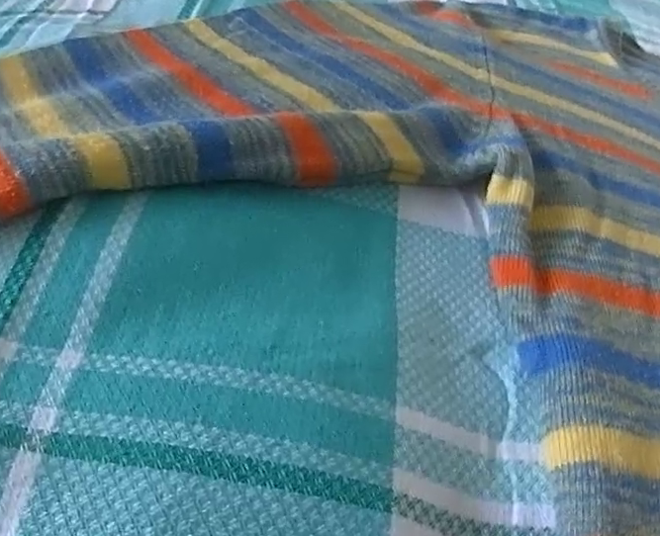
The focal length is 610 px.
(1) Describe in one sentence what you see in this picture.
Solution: A knitted sweater with orange, yellow, blue and grey stripes is laid out on a green-blue plaid fabric with white bands.
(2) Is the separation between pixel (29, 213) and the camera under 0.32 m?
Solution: Yes.
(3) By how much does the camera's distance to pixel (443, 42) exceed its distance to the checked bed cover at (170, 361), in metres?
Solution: 0.147 m.
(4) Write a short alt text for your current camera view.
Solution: A striped knitted sweater with one sleeve stretched out on a teal and white checked cloth.
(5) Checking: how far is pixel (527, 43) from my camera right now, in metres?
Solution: 0.298 m.
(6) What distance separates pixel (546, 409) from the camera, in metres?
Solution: 0.138 m.
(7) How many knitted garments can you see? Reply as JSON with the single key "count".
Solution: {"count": 1}
